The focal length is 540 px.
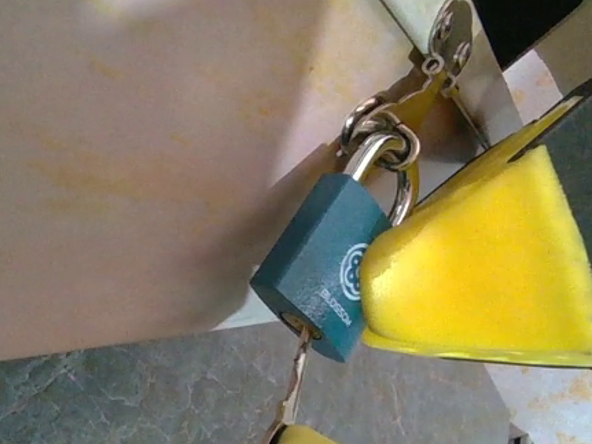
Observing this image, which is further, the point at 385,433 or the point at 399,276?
the point at 385,433

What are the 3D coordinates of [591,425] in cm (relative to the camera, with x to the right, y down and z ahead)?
(36.2, 25.0, 66.4)

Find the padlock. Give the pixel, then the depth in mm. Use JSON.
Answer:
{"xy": [317, 274], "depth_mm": 92}

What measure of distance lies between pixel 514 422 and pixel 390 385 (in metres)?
0.400

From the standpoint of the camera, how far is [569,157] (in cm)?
8.9

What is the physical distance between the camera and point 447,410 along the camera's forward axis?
472 mm

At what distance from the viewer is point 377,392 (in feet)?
1.206

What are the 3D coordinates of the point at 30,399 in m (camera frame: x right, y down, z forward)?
(-0.080, 0.054, 0.155)

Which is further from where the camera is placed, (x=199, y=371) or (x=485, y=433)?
(x=485, y=433)

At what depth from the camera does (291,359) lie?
0.294 meters

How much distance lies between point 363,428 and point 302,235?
26.5 centimetres

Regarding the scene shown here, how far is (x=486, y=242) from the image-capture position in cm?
8.7

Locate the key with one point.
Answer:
(294, 377)

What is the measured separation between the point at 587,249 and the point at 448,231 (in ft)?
0.067

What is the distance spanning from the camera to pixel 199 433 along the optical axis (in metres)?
0.207

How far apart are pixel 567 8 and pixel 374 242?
0.091m

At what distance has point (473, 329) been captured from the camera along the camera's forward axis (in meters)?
0.088

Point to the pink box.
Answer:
[77, 136]

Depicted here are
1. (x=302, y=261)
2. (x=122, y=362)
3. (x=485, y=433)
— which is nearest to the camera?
(x=302, y=261)

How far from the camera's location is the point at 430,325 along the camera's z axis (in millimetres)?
90
